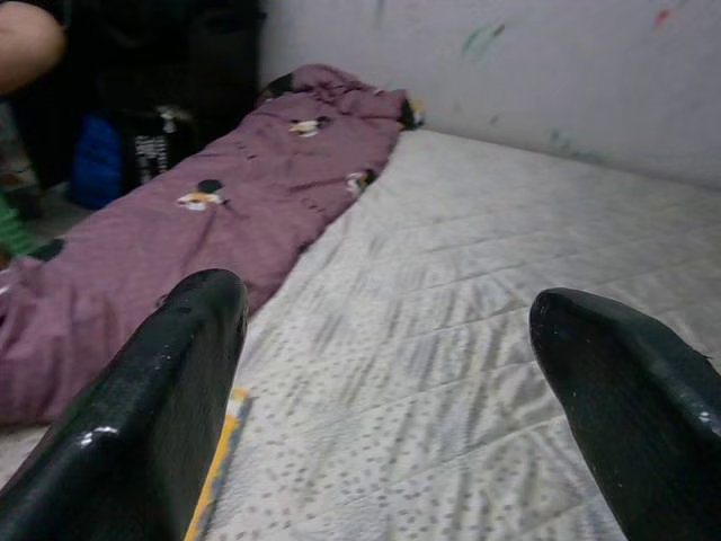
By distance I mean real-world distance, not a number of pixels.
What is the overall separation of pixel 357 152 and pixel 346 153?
0.031 metres

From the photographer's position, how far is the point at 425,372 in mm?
611

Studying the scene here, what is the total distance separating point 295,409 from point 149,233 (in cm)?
43.8

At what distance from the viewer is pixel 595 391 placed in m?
0.078

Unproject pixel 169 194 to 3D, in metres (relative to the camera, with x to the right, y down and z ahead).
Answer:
(-0.380, -0.154, 0.912)

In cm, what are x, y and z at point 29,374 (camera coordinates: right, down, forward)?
(-34.2, 10.6, 47.7)

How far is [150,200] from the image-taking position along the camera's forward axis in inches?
34.99

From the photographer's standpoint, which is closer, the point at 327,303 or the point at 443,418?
the point at 443,418

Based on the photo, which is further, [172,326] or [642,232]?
[642,232]

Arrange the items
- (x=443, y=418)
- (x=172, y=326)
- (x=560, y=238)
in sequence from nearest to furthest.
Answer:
(x=172, y=326), (x=443, y=418), (x=560, y=238)

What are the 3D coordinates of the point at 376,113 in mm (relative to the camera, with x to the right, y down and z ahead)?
(46, -458, 1322)

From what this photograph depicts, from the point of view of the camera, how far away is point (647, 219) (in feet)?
3.459

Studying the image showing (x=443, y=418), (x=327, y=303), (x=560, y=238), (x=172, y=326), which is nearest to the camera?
(x=172, y=326)

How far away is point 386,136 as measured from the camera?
1.239 m

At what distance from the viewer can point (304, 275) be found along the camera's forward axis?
2.493ft

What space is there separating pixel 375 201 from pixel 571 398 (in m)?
0.927

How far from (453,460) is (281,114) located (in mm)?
1047

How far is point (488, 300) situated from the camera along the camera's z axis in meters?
0.750

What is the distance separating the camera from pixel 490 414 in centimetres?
56.5

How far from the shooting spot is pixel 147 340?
69mm

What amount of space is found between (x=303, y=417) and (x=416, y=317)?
0.242 m

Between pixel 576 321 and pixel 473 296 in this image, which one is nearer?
pixel 576 321

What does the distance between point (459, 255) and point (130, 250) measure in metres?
0.564
